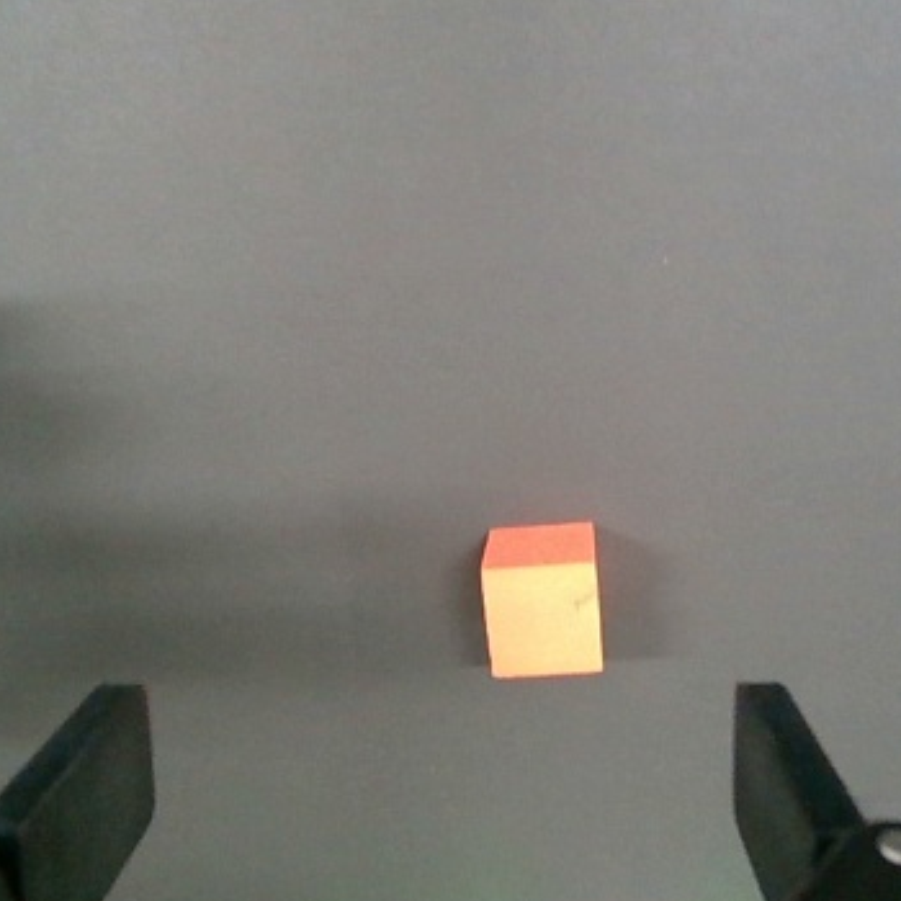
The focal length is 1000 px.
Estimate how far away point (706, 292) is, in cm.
54.5
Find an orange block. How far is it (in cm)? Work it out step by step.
Pixel: (541, 601)
Opposite edges: (535, 527), (546, 676)
Apparent span = √((546 − 535)² + (676 − 527)²) = 149 px
Actual span ≈ 8.1 cm
Depth = focal length × actual span ÷ apparent span = 1000 × 8.1 ÷ 149 = 54.4 cm
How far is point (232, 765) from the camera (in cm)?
62.5
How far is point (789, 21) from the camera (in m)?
0.515
